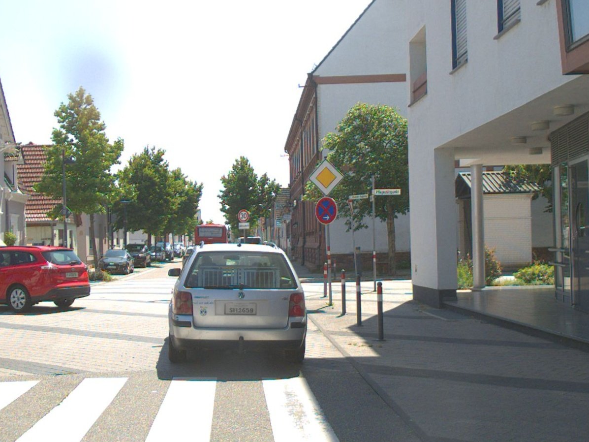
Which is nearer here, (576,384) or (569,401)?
(569,401)

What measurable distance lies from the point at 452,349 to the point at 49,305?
1174cm

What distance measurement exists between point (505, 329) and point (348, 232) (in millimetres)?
27848

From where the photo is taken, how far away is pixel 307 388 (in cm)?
823

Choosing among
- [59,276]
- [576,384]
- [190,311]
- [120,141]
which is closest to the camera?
[576,384]

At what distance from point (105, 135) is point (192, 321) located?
105 feet

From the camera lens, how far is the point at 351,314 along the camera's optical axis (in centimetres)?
1577

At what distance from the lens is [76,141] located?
4046 cm

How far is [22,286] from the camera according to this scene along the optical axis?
1767 cm

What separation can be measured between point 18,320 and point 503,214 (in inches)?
912

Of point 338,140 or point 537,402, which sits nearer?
point 537,402

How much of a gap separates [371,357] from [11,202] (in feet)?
99.5

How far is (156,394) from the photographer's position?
7.93 metres

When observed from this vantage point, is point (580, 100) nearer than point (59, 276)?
Yes

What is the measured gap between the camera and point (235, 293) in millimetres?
8929

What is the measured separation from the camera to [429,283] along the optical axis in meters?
17.5

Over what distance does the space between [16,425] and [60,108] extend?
35.0m

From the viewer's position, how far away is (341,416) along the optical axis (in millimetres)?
6891

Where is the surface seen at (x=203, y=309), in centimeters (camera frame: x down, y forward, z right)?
(95, 889, -103)

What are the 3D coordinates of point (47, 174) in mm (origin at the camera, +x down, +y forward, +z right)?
(-2271, 39976, -12602)

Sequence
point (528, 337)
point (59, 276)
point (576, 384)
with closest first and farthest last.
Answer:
point (576, 384), point (528, 337), point (59, 276)

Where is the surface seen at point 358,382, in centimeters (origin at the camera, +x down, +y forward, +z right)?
(168, 873, 70)

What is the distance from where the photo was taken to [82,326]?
1429 cm
